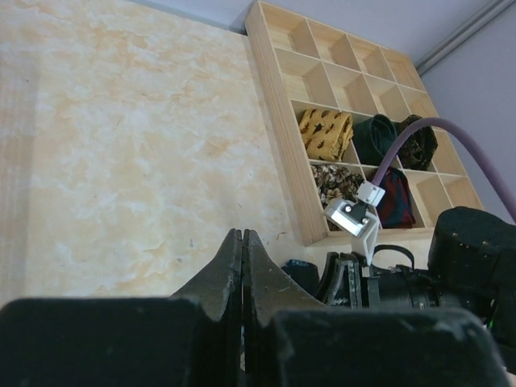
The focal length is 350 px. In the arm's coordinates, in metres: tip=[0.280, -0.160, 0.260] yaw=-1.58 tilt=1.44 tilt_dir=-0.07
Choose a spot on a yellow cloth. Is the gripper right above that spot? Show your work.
Yellow cloth: at (326, 129)
Going straight down, the gripper lands at: (126, 331)
Error right in the image ≈ 0.229 m
Error up in the image ≈ 0.298 m
Image right, in the arm's axes = (cos(yaw), sin(yaw)) = (cos(-1.58), sin(-1.58)) = (-0.009, -1.000)
Image up, in the arm's axes = (-sin(yaw), cos(yaw)) = (1.000, -0.009)
Move = error right · image right + error up · image up = 0.229 · (-0.009, -1.000) + 0.298 · (1.000, -0.009) = (0.296, -0.232) m
New position = tip + move = (0.280, -0.160) + (0.296, -0.232) = (0.576, -0.392) m
Length of the move = √(0.296² + (-0.232)²) = 0.376 m
Lined up (within 0.02 m)? 0.376 ≥ 0.02, so no
